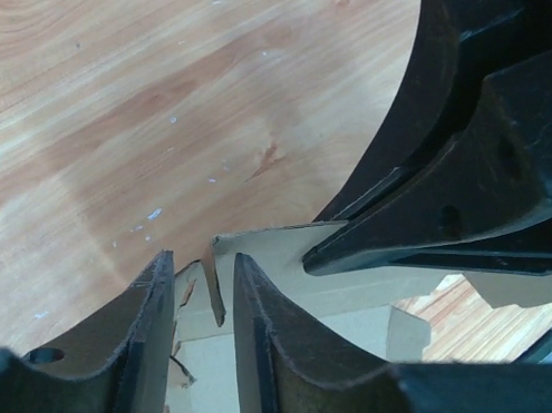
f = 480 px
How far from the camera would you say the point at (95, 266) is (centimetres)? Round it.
25cm
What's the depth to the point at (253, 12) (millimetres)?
285mm
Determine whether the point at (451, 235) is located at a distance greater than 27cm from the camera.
No
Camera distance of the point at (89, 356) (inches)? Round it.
3in
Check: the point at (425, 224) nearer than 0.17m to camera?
Yes
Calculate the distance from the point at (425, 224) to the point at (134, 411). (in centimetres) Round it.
8cm
